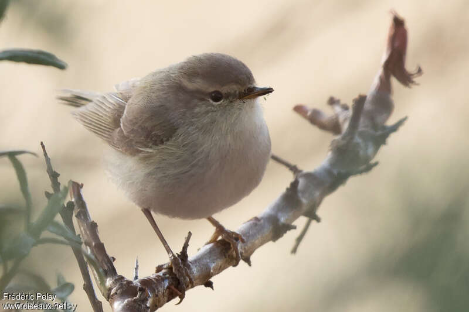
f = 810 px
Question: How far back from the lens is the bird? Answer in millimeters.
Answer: 239

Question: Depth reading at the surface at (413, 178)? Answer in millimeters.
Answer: 157

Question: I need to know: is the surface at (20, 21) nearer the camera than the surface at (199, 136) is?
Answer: Yes.

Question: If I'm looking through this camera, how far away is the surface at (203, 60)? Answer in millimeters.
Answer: 241

